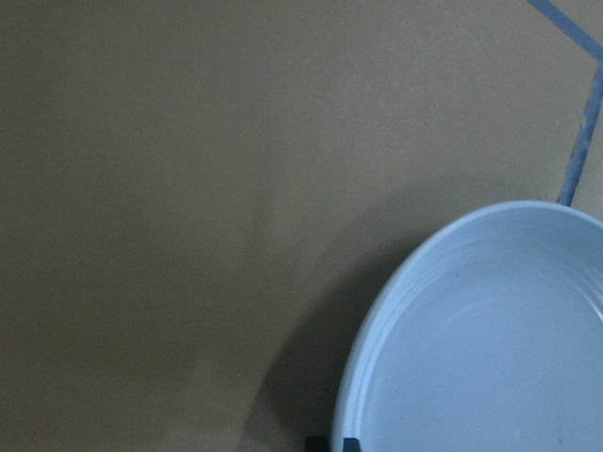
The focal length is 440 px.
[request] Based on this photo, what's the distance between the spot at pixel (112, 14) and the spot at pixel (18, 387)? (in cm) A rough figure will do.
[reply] My estimate is 13 centimetres.
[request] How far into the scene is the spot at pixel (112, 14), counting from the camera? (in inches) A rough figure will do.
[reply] About 6 inches from the camera.
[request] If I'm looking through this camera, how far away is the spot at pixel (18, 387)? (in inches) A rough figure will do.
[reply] Its depth is about 5 inches.
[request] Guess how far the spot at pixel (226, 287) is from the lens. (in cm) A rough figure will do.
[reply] Close to 16 centimetres.
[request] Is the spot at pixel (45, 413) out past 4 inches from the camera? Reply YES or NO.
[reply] YES
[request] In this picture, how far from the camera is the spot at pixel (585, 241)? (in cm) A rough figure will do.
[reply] It's roughly 20 centimetres from the lens.
